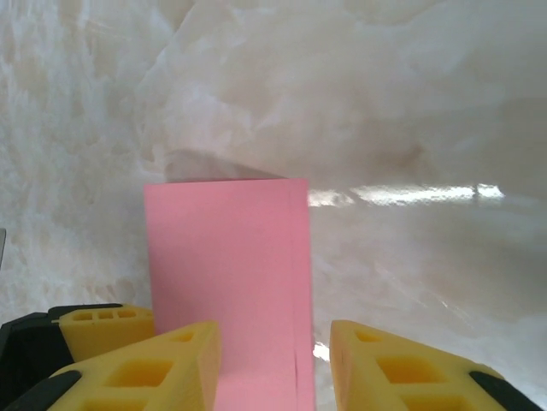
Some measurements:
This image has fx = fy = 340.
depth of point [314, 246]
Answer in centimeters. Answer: Around 14.5 cm.
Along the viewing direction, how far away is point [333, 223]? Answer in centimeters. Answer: Around 13.9 cm.
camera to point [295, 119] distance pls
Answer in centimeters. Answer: Around 14.4 cm.
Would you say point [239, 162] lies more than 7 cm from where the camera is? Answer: Yes.
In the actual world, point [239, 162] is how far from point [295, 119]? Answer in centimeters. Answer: Around 3.7 cm.
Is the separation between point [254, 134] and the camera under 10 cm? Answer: No.
